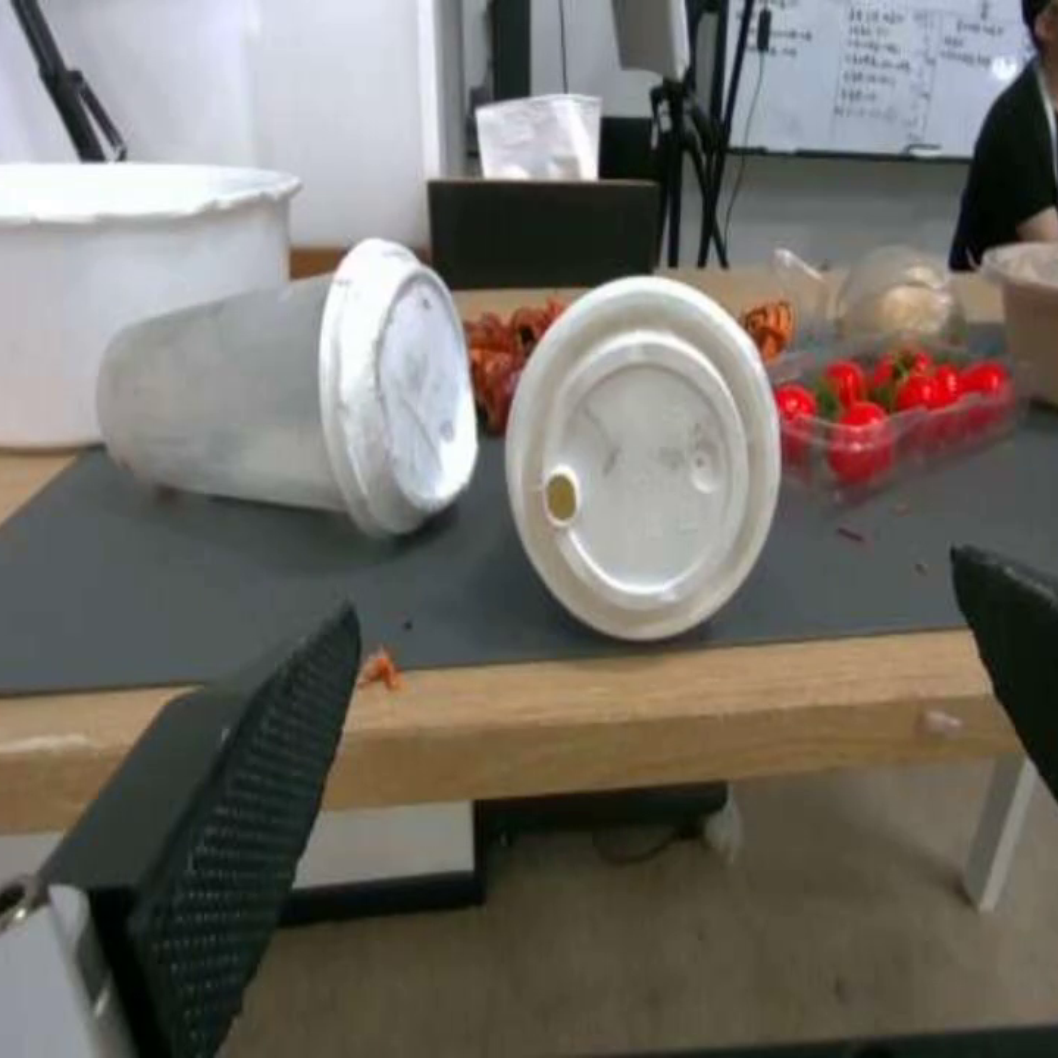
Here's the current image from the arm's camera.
- Estimate the actual length of the frosted cup at 315,391. [inches] Answer in JSON.
- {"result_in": 6.0}
